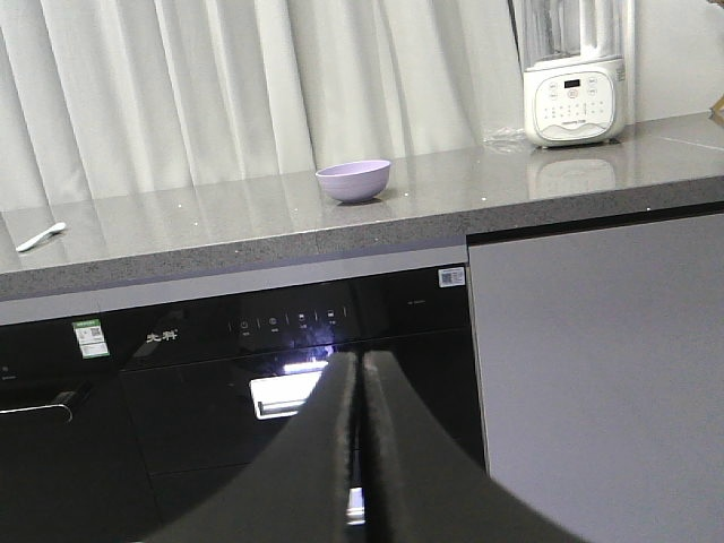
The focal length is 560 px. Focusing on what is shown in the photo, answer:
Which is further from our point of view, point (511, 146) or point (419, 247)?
point (511, 146)

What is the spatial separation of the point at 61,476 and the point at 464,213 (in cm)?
82.9

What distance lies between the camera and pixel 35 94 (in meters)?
1.41

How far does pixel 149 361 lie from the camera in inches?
36.59

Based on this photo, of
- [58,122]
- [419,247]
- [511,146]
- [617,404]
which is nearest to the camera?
[419,247]

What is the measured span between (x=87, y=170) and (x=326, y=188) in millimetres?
825

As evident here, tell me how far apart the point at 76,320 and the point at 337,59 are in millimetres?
858

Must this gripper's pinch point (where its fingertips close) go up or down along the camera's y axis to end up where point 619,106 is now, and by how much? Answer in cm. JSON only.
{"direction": "up", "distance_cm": 32.2}

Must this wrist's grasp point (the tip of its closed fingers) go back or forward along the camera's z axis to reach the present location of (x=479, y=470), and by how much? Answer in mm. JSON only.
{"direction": "back", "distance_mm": 45}

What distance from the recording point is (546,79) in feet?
3.76

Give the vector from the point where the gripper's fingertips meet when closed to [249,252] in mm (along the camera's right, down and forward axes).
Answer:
(-169, -31, 732)

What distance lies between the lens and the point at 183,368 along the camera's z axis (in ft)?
3.06

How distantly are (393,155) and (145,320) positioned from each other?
77.6 cm

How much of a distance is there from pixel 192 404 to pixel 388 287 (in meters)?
0.39

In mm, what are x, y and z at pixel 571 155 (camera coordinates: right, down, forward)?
(410, -192, 1109)

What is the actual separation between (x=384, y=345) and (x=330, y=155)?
682 millimetres

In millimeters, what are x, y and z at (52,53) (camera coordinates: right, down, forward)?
(-749, -486, 1381)

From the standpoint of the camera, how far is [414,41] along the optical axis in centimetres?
137.3

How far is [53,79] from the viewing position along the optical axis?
55.22 inches

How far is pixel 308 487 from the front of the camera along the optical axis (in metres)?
0.07

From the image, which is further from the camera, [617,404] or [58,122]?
[58,122]

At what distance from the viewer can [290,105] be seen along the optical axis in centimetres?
140.3

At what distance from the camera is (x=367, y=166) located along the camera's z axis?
3.426ft

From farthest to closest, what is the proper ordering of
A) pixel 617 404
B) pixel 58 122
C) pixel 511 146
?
pixel 58 122 > pixel 511 146 > pixel 617 404

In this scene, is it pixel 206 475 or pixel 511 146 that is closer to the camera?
pixel 206 475

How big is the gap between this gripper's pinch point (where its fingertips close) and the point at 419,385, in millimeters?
847

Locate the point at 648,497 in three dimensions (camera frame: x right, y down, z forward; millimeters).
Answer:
(505, 429, 1003)
